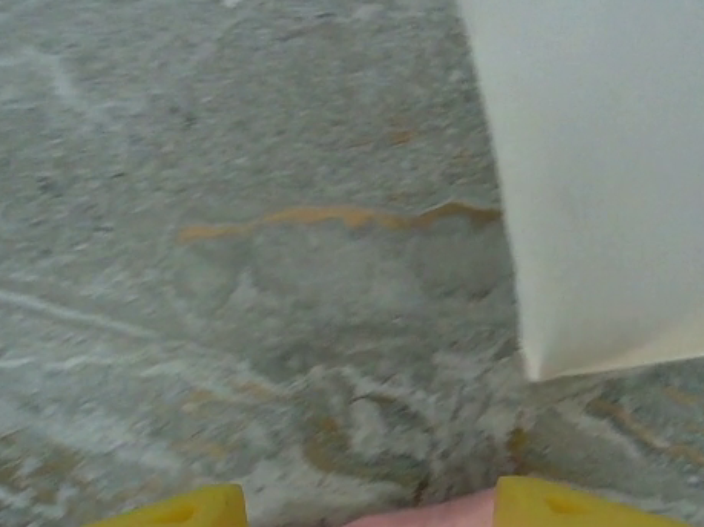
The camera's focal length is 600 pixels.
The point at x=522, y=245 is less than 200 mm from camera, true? yes
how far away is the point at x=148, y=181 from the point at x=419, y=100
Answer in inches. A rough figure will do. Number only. 2
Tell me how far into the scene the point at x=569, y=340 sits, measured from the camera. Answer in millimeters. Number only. 92
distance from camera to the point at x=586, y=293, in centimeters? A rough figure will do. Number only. 9
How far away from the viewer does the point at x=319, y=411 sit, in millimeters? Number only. 116
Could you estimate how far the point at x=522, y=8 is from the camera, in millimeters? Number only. 94
